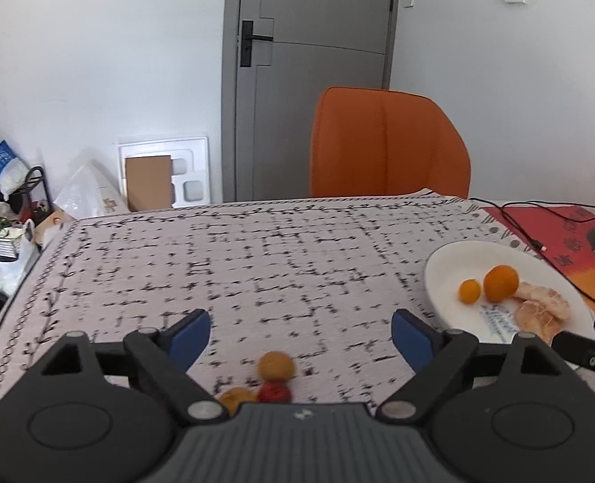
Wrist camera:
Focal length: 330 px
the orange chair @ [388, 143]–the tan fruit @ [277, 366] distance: 72.0 centimetres
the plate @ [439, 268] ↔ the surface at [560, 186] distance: 79.6 centimetres
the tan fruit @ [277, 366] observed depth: 22.5 centimetres
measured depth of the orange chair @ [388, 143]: 80.8 centimetres
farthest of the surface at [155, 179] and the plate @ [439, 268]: the surface at [155, 179]
